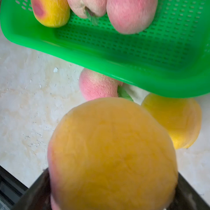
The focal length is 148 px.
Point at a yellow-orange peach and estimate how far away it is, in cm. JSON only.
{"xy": [112, 145], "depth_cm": 7.0}
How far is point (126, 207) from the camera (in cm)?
6.3
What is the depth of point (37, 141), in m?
0.34
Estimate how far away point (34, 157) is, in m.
0.34
